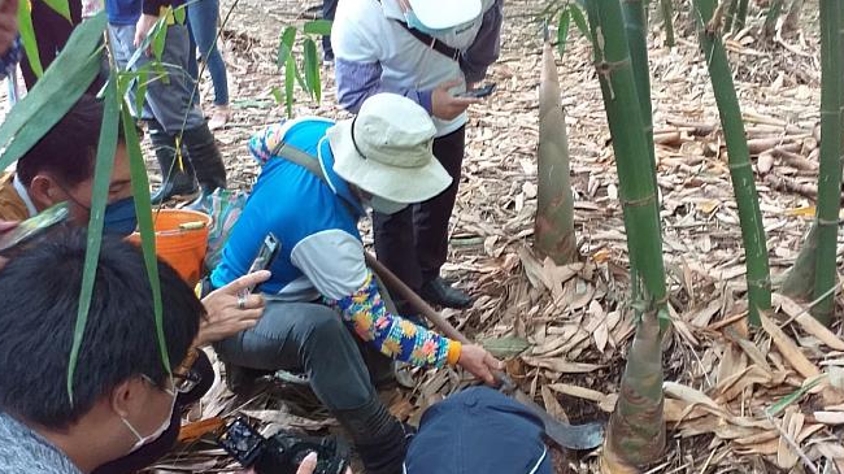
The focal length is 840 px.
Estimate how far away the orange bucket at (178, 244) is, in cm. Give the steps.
Edge pixels: (193, 210), (193, 289)
Physical size ≈ 19.1 cm
Size in pixels = 289 - 210 = 79 px
Depth = focal length × physical size / size in pixels = 840 × 19.1 / 79 = 203.1 cm
